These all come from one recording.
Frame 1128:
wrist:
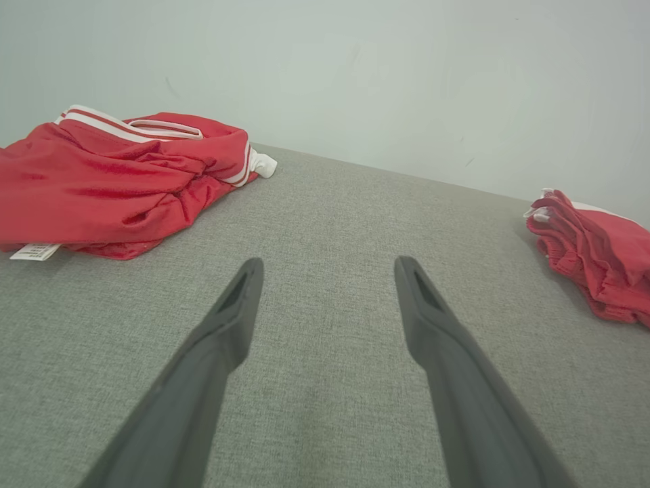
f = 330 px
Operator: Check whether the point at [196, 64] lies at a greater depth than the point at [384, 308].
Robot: Yep
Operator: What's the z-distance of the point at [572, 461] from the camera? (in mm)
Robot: 178 millimeters
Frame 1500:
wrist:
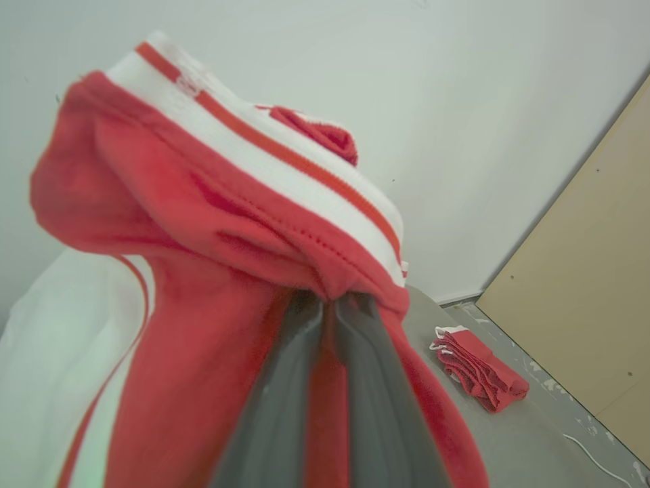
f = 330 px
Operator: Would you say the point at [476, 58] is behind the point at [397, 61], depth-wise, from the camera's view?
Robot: Yep
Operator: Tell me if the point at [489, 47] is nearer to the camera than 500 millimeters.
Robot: Nope
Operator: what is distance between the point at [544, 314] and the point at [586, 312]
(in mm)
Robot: 145 millimeters
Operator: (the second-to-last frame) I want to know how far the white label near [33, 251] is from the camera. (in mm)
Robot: 202 millimeters
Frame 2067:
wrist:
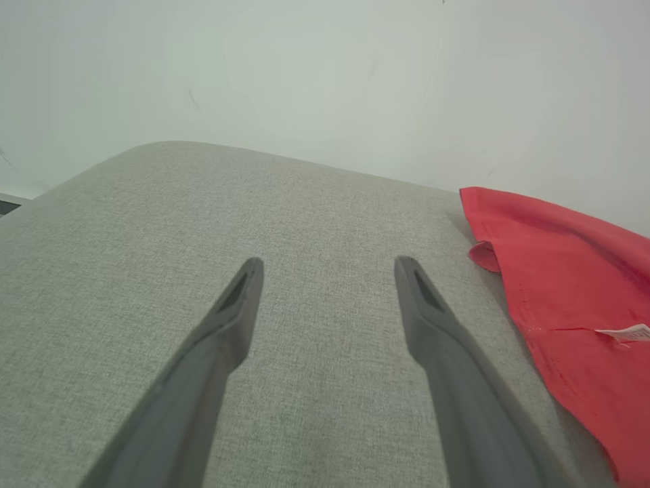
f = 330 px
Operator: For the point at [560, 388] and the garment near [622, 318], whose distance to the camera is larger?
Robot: The garment near [622, 318]
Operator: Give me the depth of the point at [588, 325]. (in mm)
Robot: 233 millimeters
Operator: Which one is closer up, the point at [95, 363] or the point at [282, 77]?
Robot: The point at [95, 363]
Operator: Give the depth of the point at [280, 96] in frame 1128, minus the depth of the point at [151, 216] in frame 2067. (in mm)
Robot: 311 millimeters
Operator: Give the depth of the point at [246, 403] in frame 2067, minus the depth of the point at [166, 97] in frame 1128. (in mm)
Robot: -434 millimeters
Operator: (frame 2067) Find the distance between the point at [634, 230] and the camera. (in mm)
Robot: 670 millimeters
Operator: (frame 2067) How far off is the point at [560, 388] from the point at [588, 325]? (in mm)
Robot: 62 millimeters
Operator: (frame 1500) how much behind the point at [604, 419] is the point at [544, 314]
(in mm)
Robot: 204 millimeters
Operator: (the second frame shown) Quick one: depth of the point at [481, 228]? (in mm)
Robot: 1105 millimeters
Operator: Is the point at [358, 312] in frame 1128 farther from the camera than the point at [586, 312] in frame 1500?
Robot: Nope
